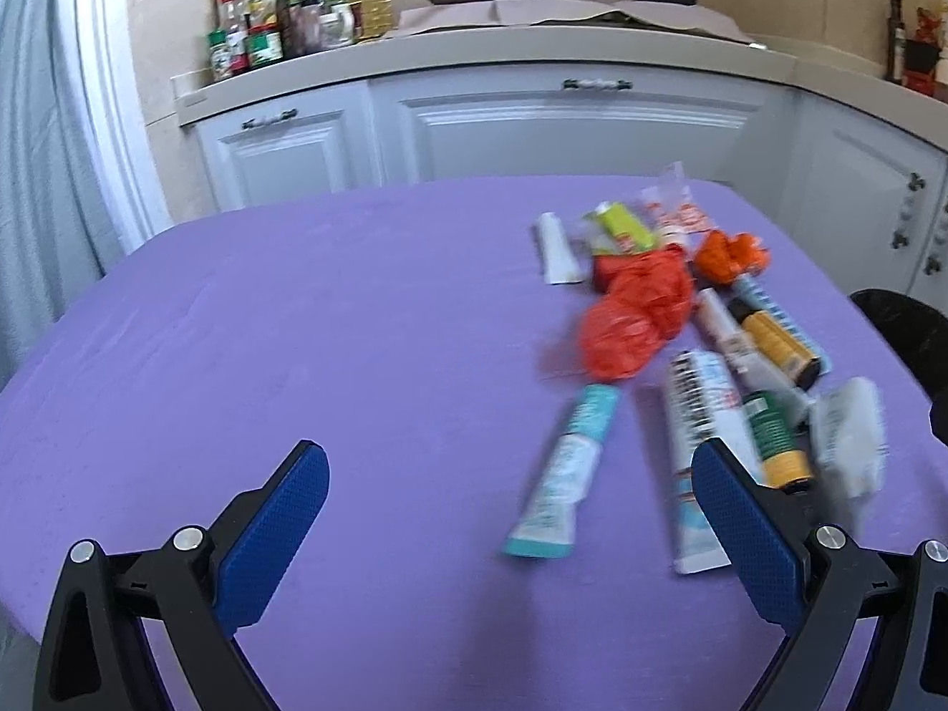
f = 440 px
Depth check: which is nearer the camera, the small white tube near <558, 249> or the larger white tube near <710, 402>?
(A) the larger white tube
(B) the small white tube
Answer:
A
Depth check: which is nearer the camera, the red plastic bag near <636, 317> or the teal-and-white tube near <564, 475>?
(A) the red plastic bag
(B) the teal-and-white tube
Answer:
B
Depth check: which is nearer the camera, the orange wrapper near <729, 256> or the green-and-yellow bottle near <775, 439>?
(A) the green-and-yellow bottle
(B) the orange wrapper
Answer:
A
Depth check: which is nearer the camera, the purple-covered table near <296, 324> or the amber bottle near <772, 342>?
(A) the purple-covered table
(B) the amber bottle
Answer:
B
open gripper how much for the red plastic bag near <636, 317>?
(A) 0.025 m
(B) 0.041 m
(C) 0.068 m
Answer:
B
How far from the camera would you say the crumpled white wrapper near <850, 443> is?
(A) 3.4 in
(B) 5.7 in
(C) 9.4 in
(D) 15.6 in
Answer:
B
